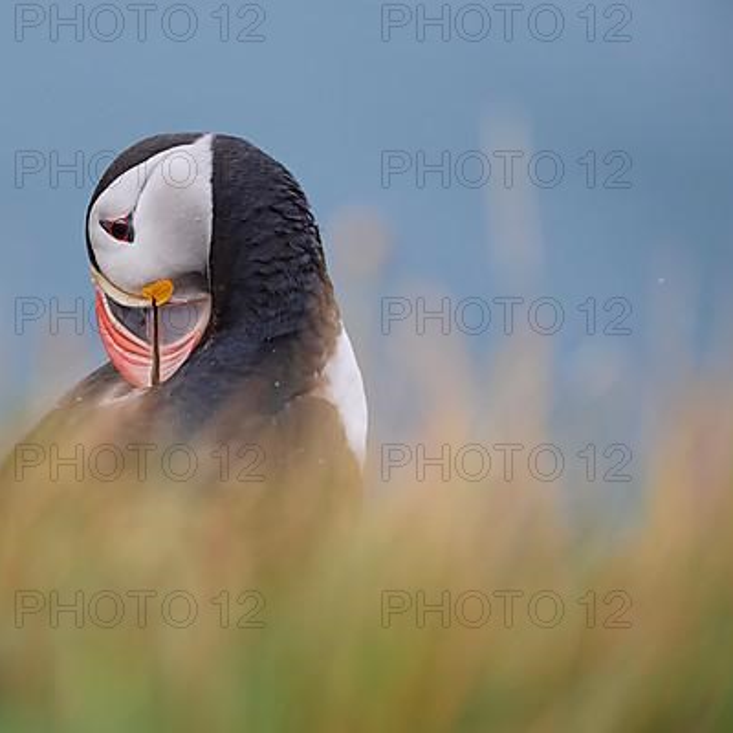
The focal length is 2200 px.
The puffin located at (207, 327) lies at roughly 71.2 cm from the camera.
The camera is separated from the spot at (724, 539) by 45.4 cm.
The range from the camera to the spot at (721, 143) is 70.8 cm.
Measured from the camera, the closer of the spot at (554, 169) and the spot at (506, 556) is the spot at (506, 556).
